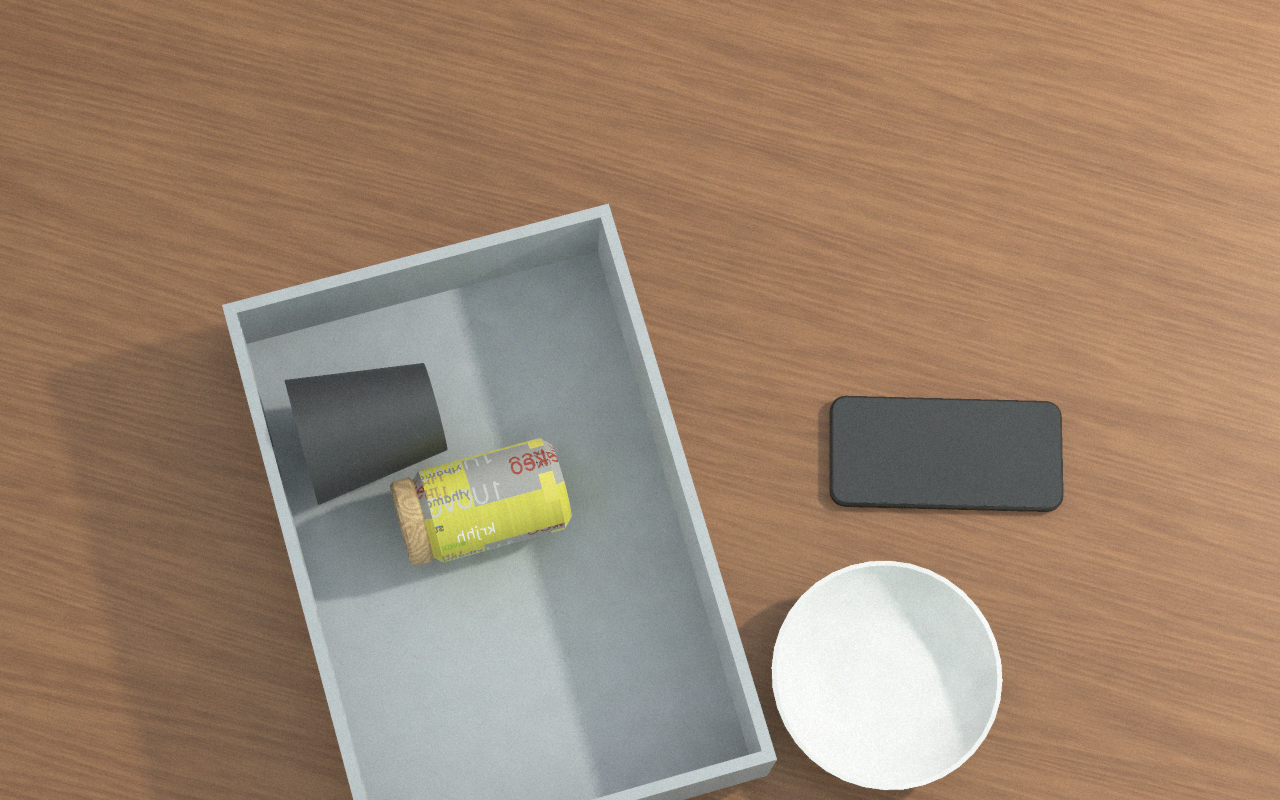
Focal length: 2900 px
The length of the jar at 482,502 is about 0.1 m.
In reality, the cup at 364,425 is 0.1 m wide.
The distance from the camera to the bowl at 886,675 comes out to 1.9 m.
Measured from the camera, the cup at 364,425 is 1.9 m away.
